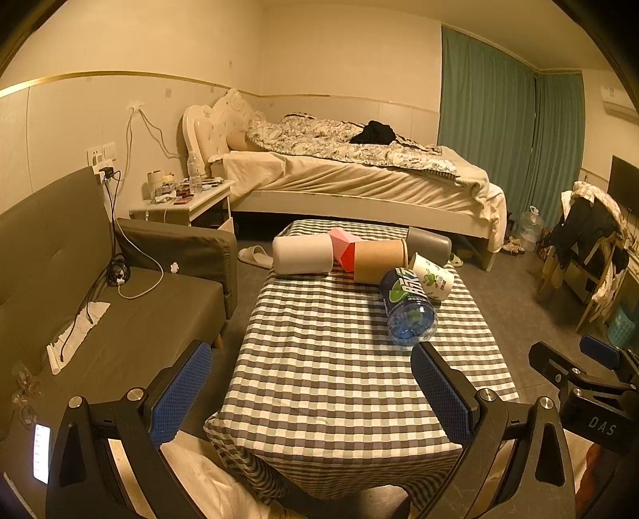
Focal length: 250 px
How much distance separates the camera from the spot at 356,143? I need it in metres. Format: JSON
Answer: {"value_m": 1.653}
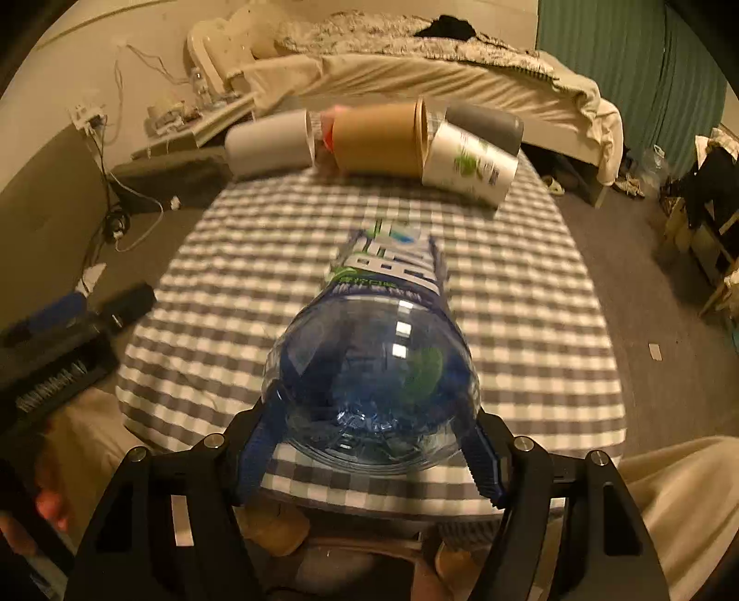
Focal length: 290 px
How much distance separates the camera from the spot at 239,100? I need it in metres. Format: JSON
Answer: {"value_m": 0.844}
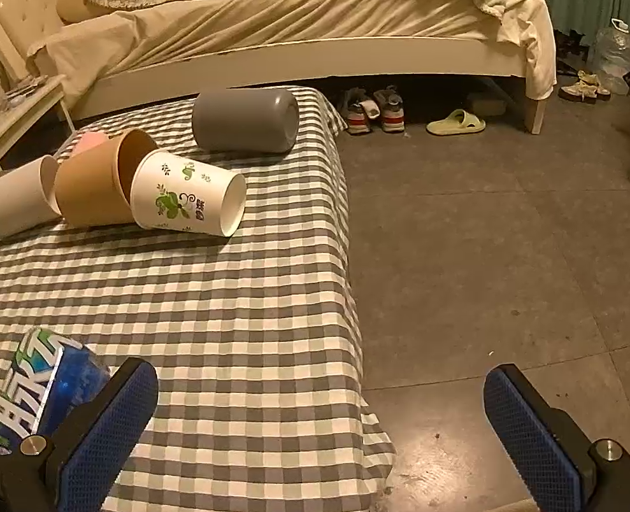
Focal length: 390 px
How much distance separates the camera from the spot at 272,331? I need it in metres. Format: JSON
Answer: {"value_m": 0.259}
